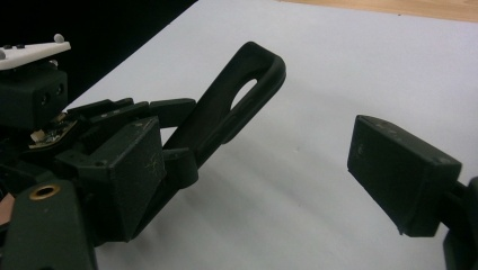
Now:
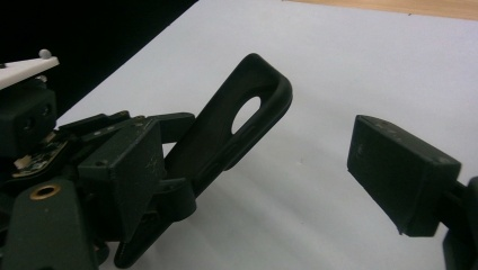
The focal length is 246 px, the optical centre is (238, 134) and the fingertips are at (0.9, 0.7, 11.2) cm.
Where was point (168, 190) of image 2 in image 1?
[173, 158]
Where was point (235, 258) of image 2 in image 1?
[232, 236]
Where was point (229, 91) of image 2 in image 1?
[229, 75]
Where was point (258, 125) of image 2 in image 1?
[256, 97]
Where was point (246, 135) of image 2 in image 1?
[244, 107]
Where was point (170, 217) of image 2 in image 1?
[176, 185]
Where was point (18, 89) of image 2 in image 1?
[35, 68]
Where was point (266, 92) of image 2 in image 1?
[262, 73]
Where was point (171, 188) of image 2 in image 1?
[176, 156]
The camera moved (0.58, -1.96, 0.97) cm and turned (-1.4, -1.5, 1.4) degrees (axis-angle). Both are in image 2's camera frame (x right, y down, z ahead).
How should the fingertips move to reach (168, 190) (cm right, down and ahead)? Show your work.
In image 1: (173, 158)
Lens distortion: small
Corrected for the turn = (173, 158) rotated by (1.4, 1.5, -1.4) degrees = (181, 153)
Shift in y = 153 - 190 = -37 px
Pixels from centre = 153 - 134 = 19 px
Depth = (focal length * move down - pixels from centre * move ahead) / shift = (246 * (-1.96) - 19 * 0.97) / (-37) = (-482.16 - 18.43) / (-37) = -500.59 / (-37) = 13.5 cm
Right of the camera = (x - centre x) * depth / focal length = (168 - 238) * 13.5 / 246 = -3.8 cm
Down from the camera = (y - centre y) * depth / focal length = (190 - 134) * 13.5 / 246 = 3.1 cm
Offset = (right, down, depth) - fingertips = (-3.8, 3.1, 13.5) - (0.9, 0.7, 11.2) = (-4.7, 2.4, 2.3) cm
Would closing now pinch that exact spot? no
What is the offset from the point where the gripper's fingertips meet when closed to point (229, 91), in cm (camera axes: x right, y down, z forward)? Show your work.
In image 1: (229, 75)
Lens distortion: small
Corrected for the turn = (229, 75) rotated by (1.4, 1.5, -1.4) degrees = (234, 69)
Shift in y = 69 - 91 = -22 px
Pixels from centre = 69 - 134 = -65 px
Depth = (focal length * move down - pixels from centre * move ahead) / shift = (246 * (-1.96) - (-65) * 0.97) / (-22) = (-482.16 - (-63.05)) / (-22) = -419.11 / (-22) = 19.1 cm
Right of the camera = (x - centre x) * depth / focal length = (229 - 238) * 19.1 / 246 = -0.7 cm
Down from the camera = (y - centre y) * depth / focal length = (91 - 134) * 19.1 / 246 = -3.3 cm
Offset = (right, down, depth) - fingertips = (-0.7, -3.3, 19.1) - (0.9, 0.7, 11.2) = (-1.6, -4.0, 7.9) cm
Would closing now pinch that exact spot? no
